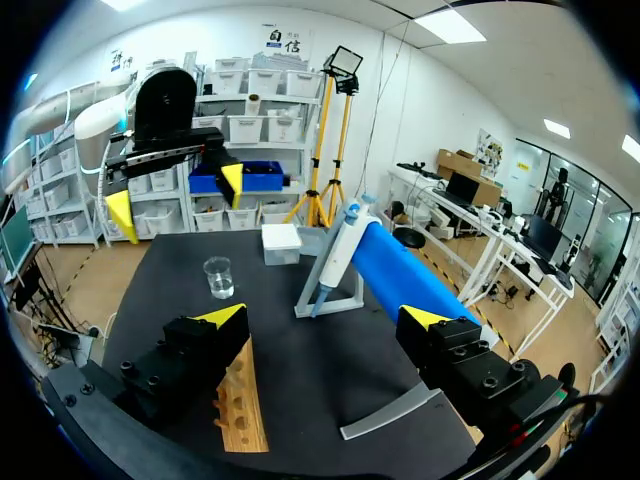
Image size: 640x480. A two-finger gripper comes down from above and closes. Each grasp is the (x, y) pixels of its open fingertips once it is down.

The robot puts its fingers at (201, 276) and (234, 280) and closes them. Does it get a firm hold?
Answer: Yes

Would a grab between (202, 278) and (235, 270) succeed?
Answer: Yes

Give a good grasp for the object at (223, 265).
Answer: [[201, 277], [236, 270]]

